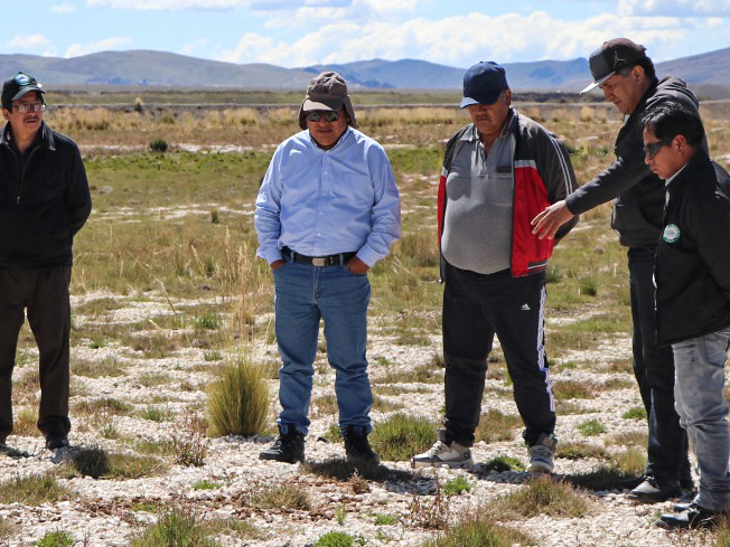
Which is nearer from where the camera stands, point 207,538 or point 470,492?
point 207,538

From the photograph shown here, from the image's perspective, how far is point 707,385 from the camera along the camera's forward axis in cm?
754

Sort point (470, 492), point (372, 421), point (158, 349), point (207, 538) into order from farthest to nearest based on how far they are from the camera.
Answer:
point (158, 349) > point (372, 421) > point (470, 492) > point (207, 538)

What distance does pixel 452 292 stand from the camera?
359 inches

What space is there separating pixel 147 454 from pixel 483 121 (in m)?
3.19

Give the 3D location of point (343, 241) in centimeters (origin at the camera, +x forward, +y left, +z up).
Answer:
(884, 14, 21)

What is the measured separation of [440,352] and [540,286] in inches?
205

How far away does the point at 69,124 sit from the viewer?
6139 cm

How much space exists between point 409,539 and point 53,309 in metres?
3.16

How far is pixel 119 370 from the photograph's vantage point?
12.6m

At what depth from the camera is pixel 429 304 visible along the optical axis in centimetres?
1697

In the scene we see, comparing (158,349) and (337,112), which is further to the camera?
(158,349)

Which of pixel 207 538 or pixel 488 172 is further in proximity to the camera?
pixel 488 172

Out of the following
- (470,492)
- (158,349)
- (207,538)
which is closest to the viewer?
(207,538)

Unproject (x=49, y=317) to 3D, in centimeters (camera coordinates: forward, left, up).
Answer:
(923, 214, -30)

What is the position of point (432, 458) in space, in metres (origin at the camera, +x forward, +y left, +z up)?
(9.24, -0.44, -1.22)

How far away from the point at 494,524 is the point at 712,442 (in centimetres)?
122

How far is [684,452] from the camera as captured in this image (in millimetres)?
8445

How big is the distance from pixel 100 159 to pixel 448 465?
33.0m

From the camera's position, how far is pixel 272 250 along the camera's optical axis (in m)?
9.01

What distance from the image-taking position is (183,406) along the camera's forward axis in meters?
11.2

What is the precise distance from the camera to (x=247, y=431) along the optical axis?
33.4 ft

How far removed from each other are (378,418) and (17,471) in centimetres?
307
